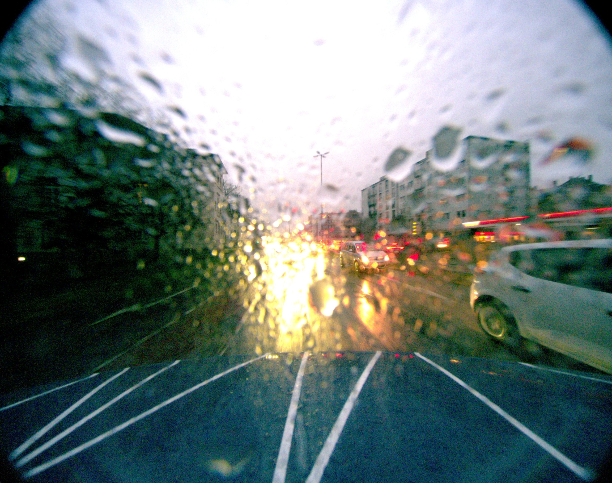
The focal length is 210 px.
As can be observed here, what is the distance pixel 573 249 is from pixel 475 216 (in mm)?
11245

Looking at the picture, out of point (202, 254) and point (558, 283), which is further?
point (202, 254)

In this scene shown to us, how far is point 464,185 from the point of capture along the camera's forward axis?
1402 inches

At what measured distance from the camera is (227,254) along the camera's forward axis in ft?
107

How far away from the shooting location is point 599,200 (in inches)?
2352

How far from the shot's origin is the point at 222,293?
772 cm

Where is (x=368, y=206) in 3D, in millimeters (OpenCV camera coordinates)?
(18805, -11428, 65876)

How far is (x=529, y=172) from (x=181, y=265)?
176 ft

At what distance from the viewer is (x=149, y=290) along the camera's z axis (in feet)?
27.0

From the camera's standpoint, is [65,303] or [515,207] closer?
[65,303]

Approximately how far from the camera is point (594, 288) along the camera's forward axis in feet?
7.37

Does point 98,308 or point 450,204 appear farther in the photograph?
point 450,204

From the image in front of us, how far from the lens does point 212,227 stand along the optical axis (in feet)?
89.5

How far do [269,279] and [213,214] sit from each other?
20533 millimetres

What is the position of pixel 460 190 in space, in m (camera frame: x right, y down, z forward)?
(26.00, -9.09, 36.48)

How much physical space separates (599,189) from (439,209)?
5971cm

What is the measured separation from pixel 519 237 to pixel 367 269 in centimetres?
4381

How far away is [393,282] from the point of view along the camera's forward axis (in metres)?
8.15

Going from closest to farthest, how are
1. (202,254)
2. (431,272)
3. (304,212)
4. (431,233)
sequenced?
(431,272) < (202,254) < (304,212) < (431,233)

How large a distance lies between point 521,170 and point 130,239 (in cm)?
5842

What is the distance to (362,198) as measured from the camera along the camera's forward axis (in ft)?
227

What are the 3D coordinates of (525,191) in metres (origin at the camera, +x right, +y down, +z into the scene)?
(37.73, -8.99, 37.18)

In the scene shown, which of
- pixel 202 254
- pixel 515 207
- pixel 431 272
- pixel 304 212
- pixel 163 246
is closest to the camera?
pixel 431 272
